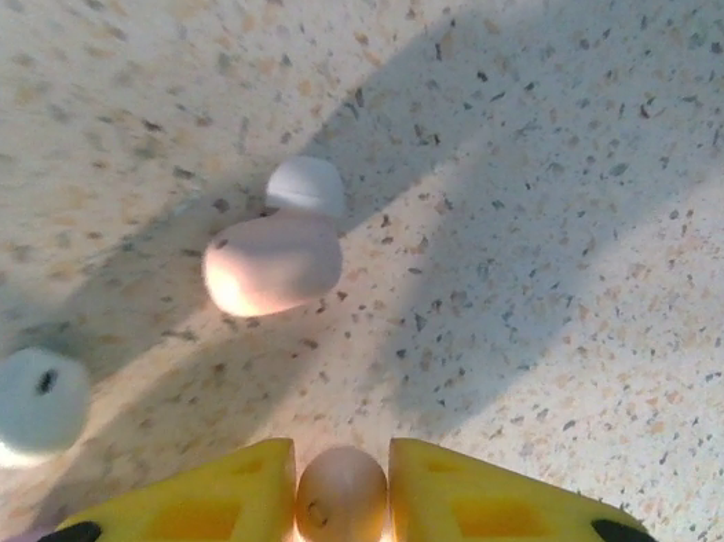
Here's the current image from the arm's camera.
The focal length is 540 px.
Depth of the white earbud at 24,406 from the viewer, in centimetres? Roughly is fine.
7 centimetres
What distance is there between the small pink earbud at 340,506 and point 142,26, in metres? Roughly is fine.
0.08 metres
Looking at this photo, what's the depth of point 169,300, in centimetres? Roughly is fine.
9 centimetres
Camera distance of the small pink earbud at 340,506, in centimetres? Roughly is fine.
8 centimetres
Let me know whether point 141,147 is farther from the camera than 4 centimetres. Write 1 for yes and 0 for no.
1
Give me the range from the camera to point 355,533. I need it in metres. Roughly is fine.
0.08 metres
